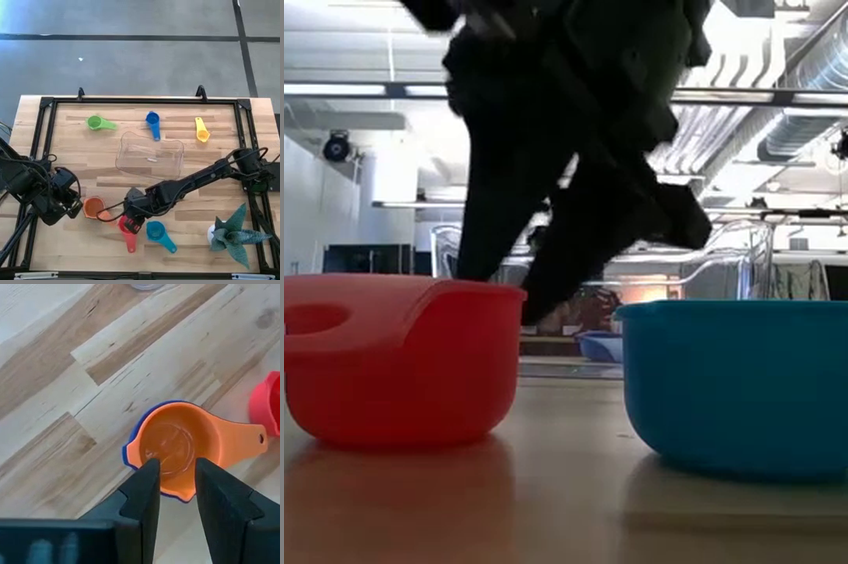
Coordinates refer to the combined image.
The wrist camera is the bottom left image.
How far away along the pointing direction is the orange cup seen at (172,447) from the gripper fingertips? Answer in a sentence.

The forward distance from the fingertips along the tool axis to the orange cup seen at (172,447) is 6 in.

